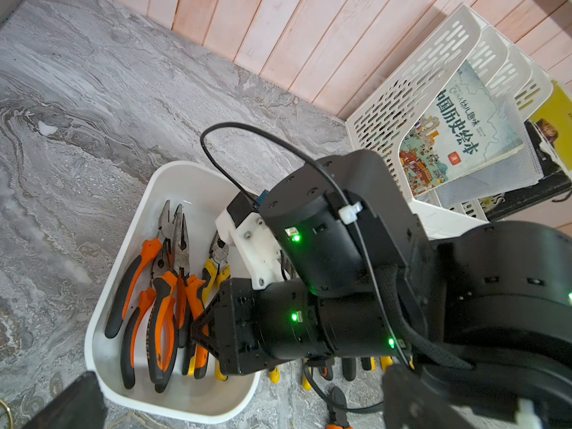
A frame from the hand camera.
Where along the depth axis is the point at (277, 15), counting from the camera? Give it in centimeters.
Depth: 53.2 cm.
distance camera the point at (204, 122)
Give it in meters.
I'd say 0.464 m.
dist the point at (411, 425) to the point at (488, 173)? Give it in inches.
About 23.2 in.
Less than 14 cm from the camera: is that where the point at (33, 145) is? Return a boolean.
False
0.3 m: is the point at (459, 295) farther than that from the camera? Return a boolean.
False
